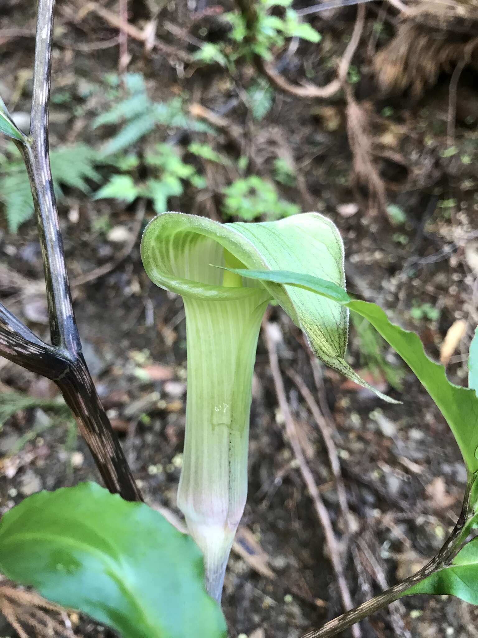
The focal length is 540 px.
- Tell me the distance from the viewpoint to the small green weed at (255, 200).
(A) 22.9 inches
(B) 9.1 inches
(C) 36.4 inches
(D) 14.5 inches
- (D) 14.5 inches
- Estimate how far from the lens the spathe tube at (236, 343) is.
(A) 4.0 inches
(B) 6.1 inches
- (B) 6.1 inches
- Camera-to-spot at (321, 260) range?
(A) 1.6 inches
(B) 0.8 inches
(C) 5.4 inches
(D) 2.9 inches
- (C) 5.4 inches
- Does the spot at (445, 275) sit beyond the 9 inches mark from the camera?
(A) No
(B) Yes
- (B) Yes
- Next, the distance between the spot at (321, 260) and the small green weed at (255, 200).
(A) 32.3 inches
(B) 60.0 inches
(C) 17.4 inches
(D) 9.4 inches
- (D) 9.4 inches
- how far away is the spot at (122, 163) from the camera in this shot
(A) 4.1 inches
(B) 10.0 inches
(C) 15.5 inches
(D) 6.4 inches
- (C) 15.5 inches
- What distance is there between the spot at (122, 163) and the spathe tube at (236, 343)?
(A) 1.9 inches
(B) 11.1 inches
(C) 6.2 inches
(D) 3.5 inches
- (B) 11.1 inches
